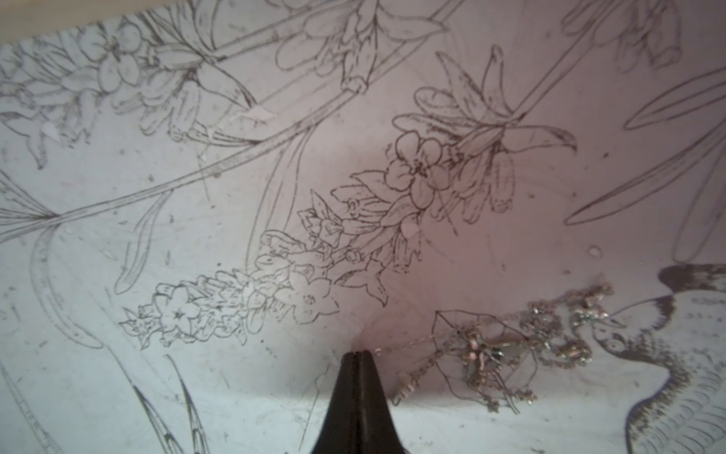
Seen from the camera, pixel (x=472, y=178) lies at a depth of 8.1 cm.
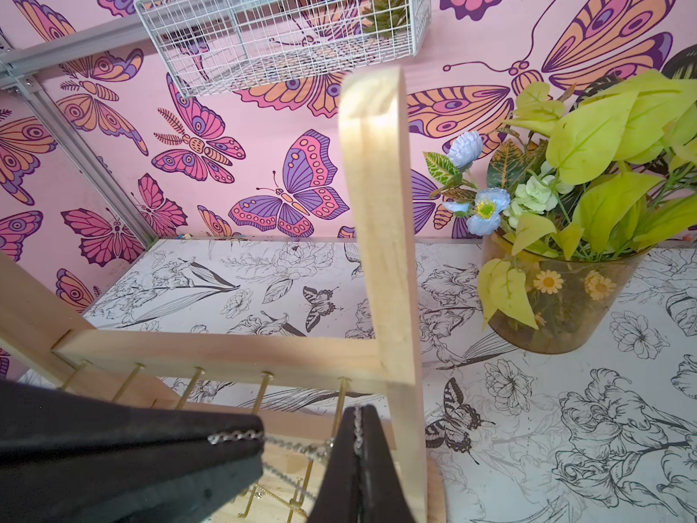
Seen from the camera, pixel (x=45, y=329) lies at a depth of 17.7 cm.
